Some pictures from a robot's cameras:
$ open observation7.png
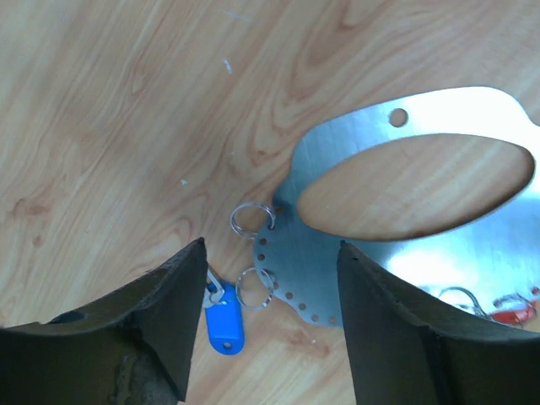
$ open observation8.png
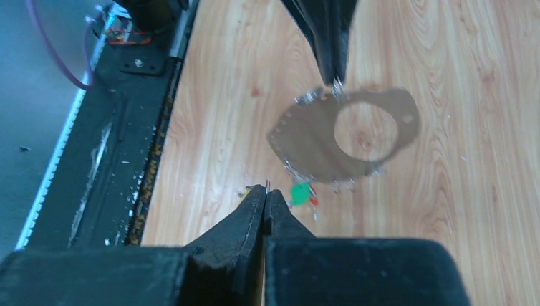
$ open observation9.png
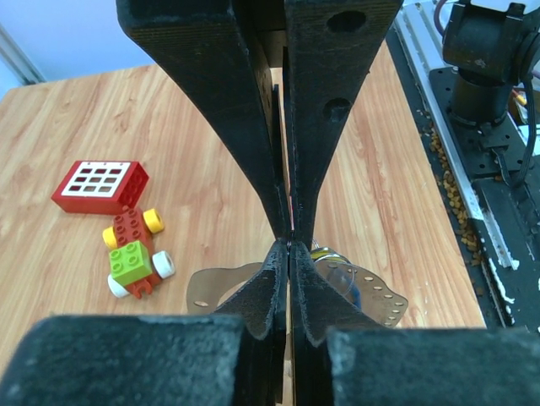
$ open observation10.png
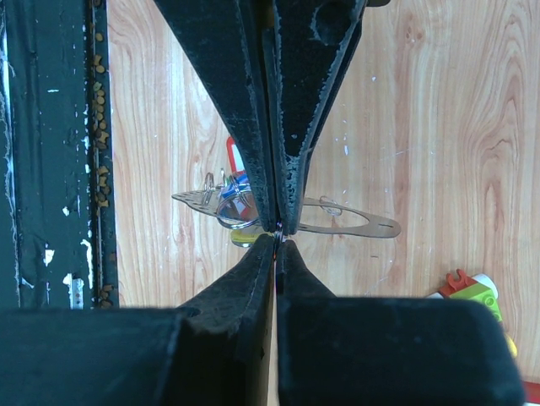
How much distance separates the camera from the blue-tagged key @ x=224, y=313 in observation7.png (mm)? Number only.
214
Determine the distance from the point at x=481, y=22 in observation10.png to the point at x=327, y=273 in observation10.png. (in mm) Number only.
279
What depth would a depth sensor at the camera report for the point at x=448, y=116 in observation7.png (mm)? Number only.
170
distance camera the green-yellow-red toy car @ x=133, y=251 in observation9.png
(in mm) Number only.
364
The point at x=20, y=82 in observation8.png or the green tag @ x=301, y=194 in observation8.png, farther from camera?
point at x=20, y=82 in observation8.png
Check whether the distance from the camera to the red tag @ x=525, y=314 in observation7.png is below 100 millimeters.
No
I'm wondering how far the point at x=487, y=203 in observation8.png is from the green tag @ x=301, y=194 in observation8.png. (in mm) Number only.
240
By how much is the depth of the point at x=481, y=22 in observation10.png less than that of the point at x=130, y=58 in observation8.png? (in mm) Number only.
149
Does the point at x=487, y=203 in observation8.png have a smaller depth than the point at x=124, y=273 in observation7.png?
No
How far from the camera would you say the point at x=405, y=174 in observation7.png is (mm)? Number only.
181
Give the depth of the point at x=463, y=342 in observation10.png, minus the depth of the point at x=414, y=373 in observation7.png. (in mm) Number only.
-38
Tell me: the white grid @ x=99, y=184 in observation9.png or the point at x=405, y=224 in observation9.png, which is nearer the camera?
point at x=405, y=224 in observation9.png
